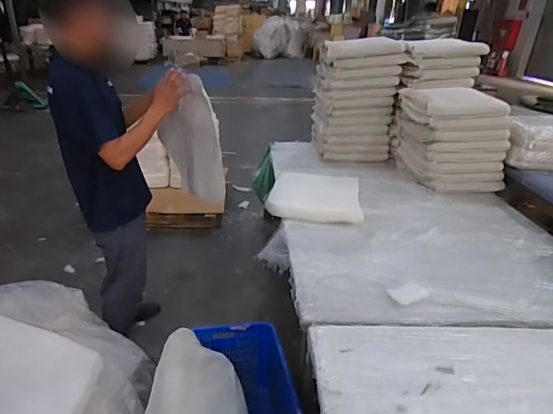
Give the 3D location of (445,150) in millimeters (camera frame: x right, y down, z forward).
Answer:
(873, -292, 2252)

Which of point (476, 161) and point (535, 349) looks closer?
point (535, 349)

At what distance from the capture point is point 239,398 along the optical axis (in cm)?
145.9

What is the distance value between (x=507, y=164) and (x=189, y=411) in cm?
206.5

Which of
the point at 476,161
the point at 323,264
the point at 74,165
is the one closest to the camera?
the point at 74,165

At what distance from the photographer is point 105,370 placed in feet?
4.500

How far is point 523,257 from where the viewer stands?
5.636ft

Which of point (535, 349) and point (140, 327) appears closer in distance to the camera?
point (535, 349)

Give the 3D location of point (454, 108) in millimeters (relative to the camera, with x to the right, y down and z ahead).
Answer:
(881, -493, 2169)

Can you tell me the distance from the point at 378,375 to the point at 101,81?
128.3 cm

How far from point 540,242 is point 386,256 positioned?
0.677 m

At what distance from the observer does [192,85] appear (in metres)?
1.429

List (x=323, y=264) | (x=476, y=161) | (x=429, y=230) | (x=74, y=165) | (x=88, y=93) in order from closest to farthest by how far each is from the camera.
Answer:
(x=88, y=93), (x=74, y=165), (x=323, y=264), (x=429, y=230), (x=476, y=161)

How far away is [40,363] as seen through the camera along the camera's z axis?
4.369ft

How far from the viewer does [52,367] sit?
133.4 cm

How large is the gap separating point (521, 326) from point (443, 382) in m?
0.406

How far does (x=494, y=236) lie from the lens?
188.9 centimetres

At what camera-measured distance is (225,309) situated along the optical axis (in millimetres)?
2369

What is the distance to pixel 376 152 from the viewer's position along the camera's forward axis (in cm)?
270.9

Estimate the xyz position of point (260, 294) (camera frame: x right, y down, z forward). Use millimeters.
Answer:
(-110, 540, 2499)

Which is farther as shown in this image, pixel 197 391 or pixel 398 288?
pixel 398 288

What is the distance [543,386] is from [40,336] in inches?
61.57

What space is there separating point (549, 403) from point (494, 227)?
1006 millimetres
